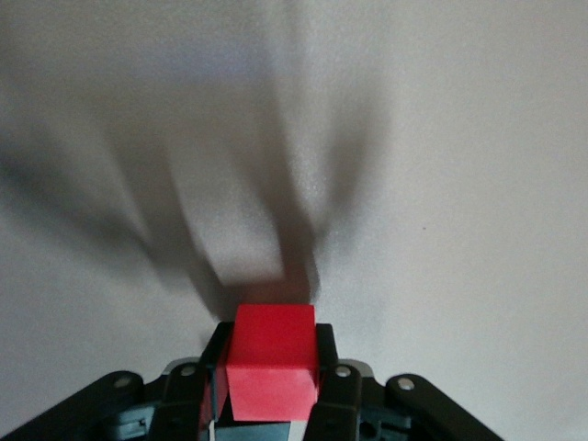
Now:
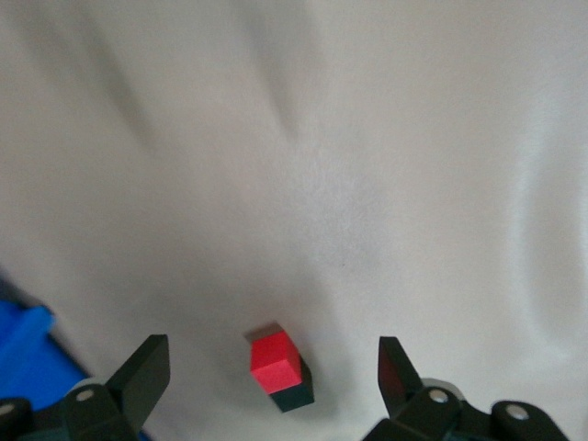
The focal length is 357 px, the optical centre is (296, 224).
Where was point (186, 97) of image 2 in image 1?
out of view
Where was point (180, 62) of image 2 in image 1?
out of view
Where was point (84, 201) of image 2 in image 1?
out of view
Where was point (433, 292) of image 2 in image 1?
[547, 300]
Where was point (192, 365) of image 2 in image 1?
[83, 378]
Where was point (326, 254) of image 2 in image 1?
[404, 196]
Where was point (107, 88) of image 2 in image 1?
out of view
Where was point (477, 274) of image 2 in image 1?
out of view
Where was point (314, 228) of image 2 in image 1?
[403, 127]
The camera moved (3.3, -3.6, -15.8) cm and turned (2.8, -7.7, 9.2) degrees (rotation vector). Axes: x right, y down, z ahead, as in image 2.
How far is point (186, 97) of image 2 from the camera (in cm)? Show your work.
Match in image 1: out of view, so can't triangulate
Estimated depth ~ 21.9 cm
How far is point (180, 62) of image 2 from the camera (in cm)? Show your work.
Match in image 1: out of view, so can't triangulate
Estimated depth ~ 20.9 cm
